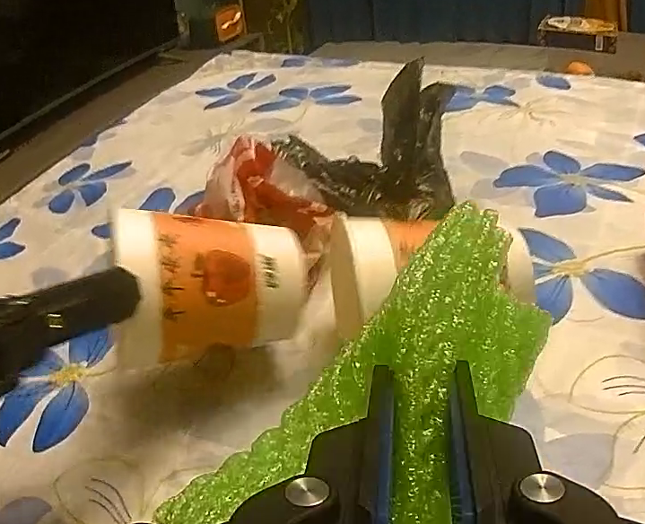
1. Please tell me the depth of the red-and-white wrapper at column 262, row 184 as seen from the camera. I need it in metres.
0.287 metres.
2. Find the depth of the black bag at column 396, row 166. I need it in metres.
0.328 metres.
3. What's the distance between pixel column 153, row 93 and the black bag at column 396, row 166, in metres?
1.522 metres.
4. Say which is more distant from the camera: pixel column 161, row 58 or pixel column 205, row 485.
Pixel column 161, row 58.
